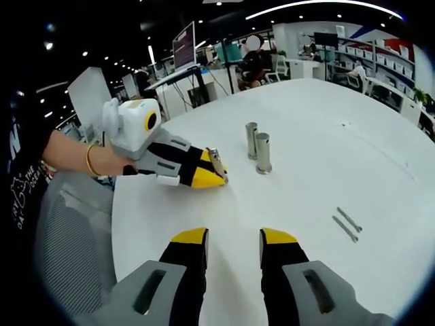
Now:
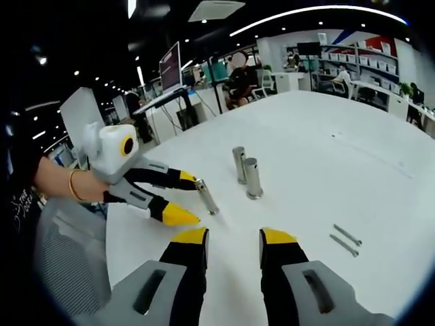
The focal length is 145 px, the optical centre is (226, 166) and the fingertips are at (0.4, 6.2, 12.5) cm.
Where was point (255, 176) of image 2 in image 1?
[265, 151]
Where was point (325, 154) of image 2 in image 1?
[333, 141]
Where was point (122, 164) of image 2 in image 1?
[145, 139]
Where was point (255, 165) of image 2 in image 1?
[267, 140]
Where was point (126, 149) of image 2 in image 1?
[150, 124]
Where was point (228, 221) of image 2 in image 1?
[237, 193]
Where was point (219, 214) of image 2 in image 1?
[228, 185]
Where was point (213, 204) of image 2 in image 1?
[224, 174]
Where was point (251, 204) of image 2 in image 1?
[260, 178]
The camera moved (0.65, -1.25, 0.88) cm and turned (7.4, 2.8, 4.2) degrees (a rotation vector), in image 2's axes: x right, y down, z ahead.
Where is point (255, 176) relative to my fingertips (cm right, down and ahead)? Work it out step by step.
In image 1: (265, 151)
Lens distortion: small
Corrected for the turn = (265, 151) rotated by (-7.4, -2.8, -4.2) degrees = (257, 167)
Disparity in y = 167 - 176 = -9 px, too small to triangulate
Estimated depth: about 19.6 cm
Right of the camera: about 4.0 cm
Down from the camera: about 1.5 cm
Offset = (right, down, depth) - fingertips = (4.0, 1.5, 19.6) - (0.4, 6.2, 12.5) = (3.6, -4.7, 7.1) cm
Would the fingertips close on that exact spot? no
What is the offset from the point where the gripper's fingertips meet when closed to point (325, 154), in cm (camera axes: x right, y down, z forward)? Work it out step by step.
In image 1: (333, 141)
Lens distortion: too large to triangulate
Estimated depth: about 25.6 cm
Right of the camera: about 21.1 cm
Down from the camera: about -2.5 cm
Offset = (right, down, depth) - fingertips = (21.1, -2.5, 25.6) - (0.4, 6.2, 12.5) = (20.7, -8.7, 13.1) cm
Would the fingertips close on that exact spot? no
